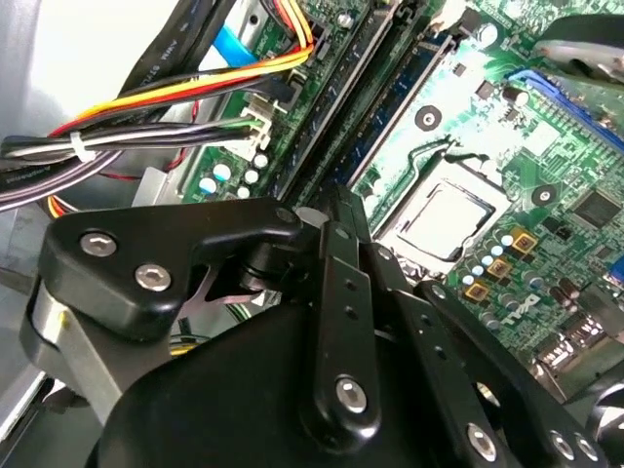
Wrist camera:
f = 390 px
- closer to camera (point column 377, row 139 vs point column 162, row 247): Point column 162, row 247.
- point column 76, row 269 to point column 450, row 406 straight line: 7.3 centimetres.
- camera depth of point column 450, row 406: 7.1 centimetres.
